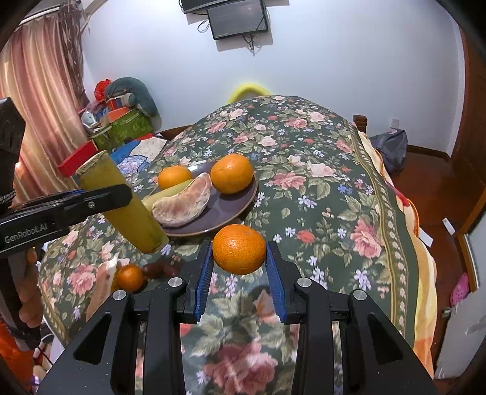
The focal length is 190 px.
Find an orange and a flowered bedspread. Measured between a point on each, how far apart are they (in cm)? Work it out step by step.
Orange: at (238, 249), depth ≈ 10.3 cm
Flowered bedspread: at (319, 170), depth ≈ 32.6 cm
Difference in the image plane ≈ 17.5 cm
Depth difference = 32.6 − 10.3 = 22.3 cm
Straight-line distance = √(difference in the image plane² + depth difference²) = √(17.5² + 22.3²) = 28.3 cm
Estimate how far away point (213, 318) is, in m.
0.162
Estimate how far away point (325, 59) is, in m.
0.946
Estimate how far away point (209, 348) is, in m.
0.137
